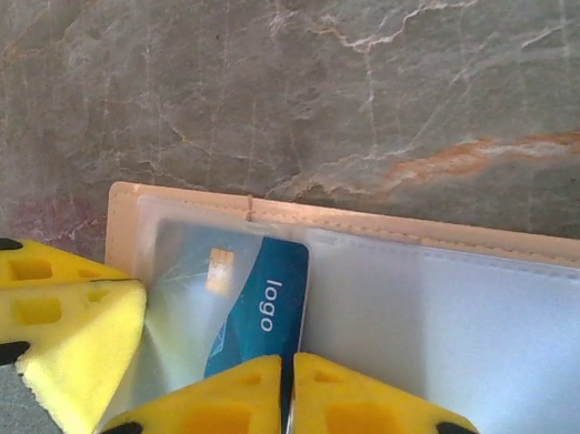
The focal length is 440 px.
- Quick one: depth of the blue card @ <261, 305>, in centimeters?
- 9.6 cm
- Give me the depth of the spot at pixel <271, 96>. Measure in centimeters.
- 10.7 cm
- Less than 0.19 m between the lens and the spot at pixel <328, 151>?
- Yes
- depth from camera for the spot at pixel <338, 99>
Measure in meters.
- 0.097 m
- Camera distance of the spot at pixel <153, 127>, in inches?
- 5.2 in
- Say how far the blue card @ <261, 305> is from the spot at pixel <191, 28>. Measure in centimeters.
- 8.2 cm
